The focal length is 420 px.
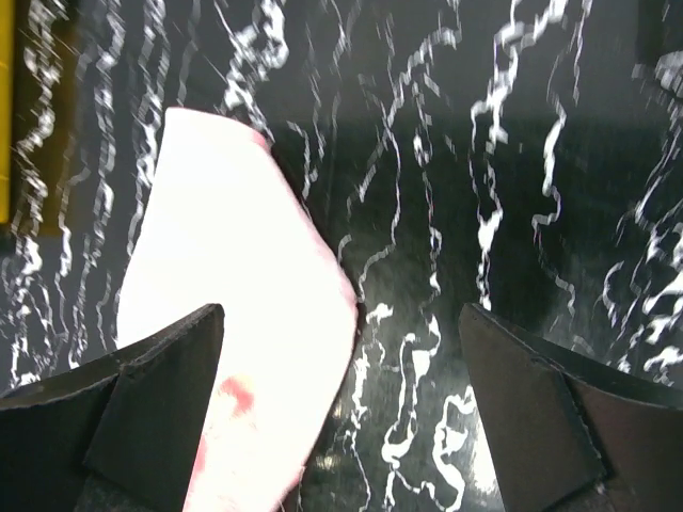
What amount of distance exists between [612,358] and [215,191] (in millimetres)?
331

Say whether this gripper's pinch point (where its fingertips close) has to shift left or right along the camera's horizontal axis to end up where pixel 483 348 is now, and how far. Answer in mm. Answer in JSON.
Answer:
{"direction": "right", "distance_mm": 44}

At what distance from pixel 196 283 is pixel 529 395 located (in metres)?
0.34

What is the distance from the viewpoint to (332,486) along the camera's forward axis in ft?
1.12

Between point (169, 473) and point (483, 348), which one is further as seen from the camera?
point (483, 348)

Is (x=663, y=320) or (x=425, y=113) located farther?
(x=425, y=113)

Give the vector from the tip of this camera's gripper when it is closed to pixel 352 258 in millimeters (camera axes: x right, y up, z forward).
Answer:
(7, 21, 185)

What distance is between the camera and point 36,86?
45.7 centimetres

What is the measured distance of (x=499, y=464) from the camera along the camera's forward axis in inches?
4.56

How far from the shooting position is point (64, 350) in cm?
44.7

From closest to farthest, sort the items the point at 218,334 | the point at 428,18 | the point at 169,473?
the point at 169,473, the point at 218,334, the point at 428,18

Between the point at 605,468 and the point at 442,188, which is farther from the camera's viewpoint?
the point at 442,188

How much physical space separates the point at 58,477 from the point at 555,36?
344 millimetres

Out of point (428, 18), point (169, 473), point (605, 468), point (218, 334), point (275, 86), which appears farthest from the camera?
point (275, 86)

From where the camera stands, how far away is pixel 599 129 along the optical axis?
275 mm

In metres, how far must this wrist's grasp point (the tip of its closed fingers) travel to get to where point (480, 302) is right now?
0.18

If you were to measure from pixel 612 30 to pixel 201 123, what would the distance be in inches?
12.77

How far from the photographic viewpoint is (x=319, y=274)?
0.34 metres

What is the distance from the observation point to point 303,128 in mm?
348

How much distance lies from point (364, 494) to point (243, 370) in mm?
141

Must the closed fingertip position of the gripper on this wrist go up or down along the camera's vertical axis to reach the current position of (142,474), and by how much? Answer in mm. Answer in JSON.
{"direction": "down", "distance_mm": 28}

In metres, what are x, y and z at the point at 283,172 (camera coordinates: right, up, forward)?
(-0.053, 0.075, 0.354)

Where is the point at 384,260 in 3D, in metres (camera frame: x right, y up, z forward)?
(0.030, 0.000, 0.325)

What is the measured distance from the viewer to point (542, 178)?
0.29 m

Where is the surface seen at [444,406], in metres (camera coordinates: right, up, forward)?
(0.074, -0.109, 0.311)

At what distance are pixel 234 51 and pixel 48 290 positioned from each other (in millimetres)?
327

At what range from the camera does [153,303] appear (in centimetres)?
39.9
